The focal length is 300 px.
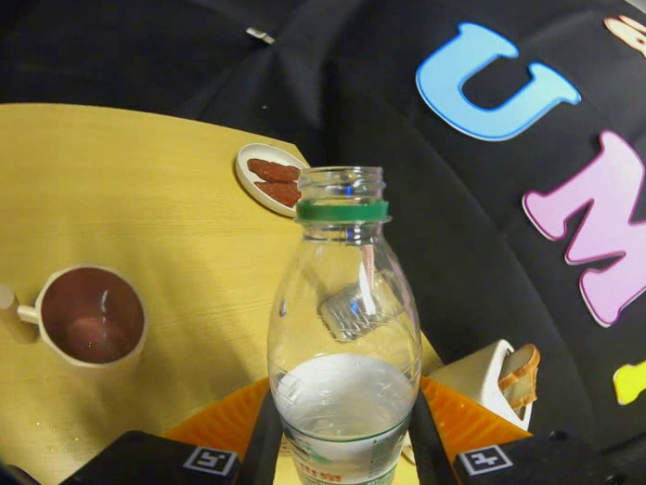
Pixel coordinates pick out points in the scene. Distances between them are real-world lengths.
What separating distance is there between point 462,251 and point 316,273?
54.9 centimetres

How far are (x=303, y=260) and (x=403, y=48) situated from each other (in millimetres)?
789

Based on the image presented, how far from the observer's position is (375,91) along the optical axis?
2.157 feet

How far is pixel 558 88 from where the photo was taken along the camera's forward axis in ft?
1.339

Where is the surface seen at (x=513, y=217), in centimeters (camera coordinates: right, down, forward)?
(36.3, -5.9, 50.0)

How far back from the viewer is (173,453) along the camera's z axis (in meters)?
0.059

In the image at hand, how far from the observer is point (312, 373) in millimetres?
90

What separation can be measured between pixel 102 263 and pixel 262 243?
0.830 ft

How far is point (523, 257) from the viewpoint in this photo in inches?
19.30

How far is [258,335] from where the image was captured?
1.147 ft

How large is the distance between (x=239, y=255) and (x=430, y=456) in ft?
1.288

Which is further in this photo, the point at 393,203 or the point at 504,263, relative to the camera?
the point at 393,203

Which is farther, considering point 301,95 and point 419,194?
point 301,95

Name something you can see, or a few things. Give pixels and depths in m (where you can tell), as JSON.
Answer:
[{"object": "beige cup", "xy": [93, 316]}, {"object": "clear plastic bottle", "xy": [343, 338]}, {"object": "orange ribbed coaster", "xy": [460, 416], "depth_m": 0.087}, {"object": "yellow table", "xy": [117, 190], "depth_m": 0.349}]

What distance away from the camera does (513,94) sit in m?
0.470

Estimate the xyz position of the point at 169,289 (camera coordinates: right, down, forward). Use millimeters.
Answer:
(-178, 59, 315)

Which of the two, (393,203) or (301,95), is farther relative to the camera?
(301,95)

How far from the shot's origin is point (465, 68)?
0.521 metres
